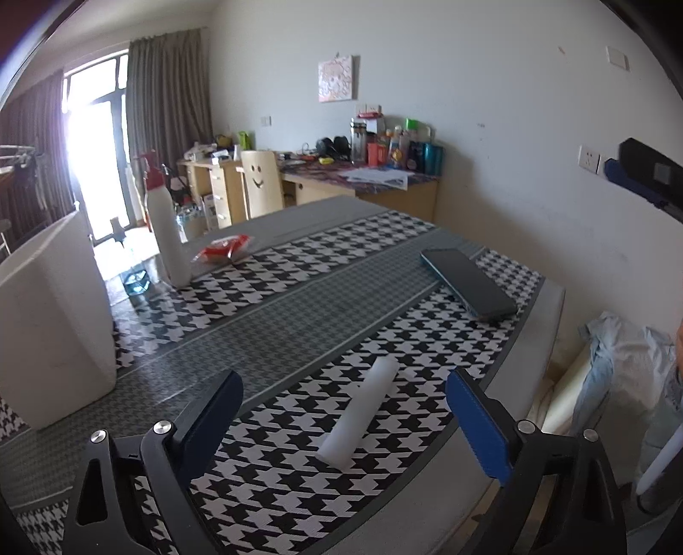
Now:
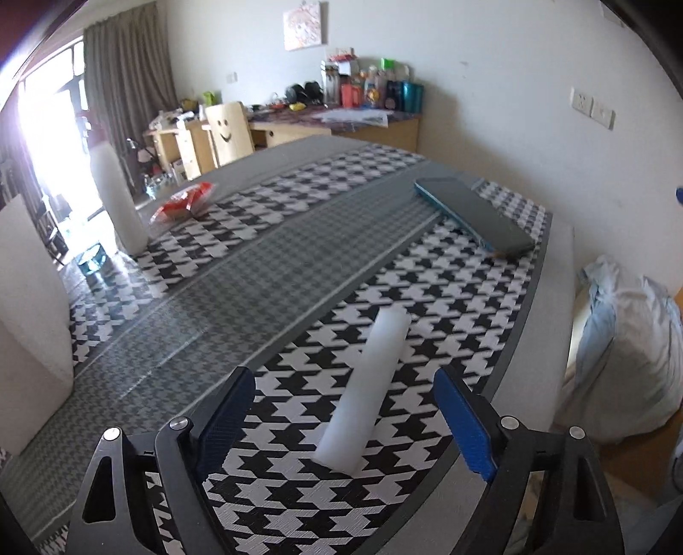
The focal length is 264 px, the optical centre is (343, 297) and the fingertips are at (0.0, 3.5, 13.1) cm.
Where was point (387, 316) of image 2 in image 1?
[381, 363]
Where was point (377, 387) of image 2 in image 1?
[368, 412]
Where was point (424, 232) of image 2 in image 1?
[422, 298]
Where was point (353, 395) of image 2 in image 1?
[349, 415]
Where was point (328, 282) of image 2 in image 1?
[341, 334]
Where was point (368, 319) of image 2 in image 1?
[367, 364]
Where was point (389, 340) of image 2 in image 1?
[380, 380]
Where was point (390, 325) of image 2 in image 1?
[383, 369]
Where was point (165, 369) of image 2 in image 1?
[206, 383]
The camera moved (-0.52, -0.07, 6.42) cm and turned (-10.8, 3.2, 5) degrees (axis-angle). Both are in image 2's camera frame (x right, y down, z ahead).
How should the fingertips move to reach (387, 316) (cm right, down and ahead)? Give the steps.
Same point in image 1: (381, 363)
Lens distortion: too large to triangulate
Depth by eye ≈ 17.4 cm
Right of the camera = (x - centre x) × depth / focal length = (387 - 343) × 17.4 / 264 = 2.9 cm
Down from the camera = (y - centre y) × depth / focal length = (316 - 297) × 17.4 / 264 = 1.3 cm
From the fingertips = (right, down, depth) - fingertips = (2.9, 1.3, 17.4) - (0.0, 3.5, 13.1) = (2.9, -2.2, 4.3) cm
Between the fingers? no
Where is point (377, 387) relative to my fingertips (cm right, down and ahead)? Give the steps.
Same point in image 1: (368, 412)
Lens distortion: too large to triangulate
Depth by eye ≈ 14.1 cm
Right of the camera ≈ 1.9 cm
Down from the camera ≈ 5.1 cm
From the fingertips = (right, down, depth) - fingertips = (1.9, 5.1, 14.1) - (0.0, 3.5, 13.1) = (1.9, 1.6, 1.0) cm
Between the fingers? maybe
